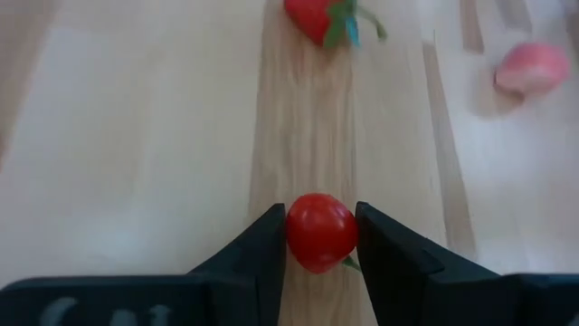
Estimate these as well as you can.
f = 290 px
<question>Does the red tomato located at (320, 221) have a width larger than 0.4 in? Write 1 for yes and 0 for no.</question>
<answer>1</answer>
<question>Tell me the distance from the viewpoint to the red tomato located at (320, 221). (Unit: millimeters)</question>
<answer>Looks like 91 mm.</answer>
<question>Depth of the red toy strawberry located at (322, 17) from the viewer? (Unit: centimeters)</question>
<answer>13.0 cm.</answer>
